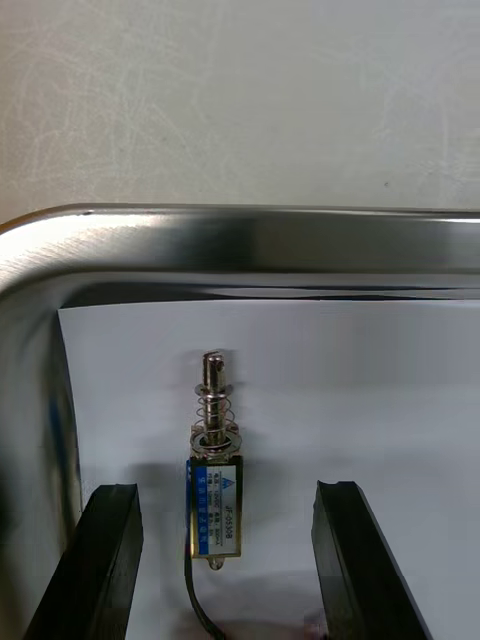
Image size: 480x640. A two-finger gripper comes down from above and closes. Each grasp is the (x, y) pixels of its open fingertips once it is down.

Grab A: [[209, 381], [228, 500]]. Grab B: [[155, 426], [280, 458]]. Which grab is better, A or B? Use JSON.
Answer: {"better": "B", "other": "too_narrow"}

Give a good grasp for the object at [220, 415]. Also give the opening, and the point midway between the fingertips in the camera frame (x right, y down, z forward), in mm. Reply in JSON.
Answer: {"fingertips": [[147, 445], [278, 441]], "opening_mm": 36, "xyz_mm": [-5, 36, 107]}

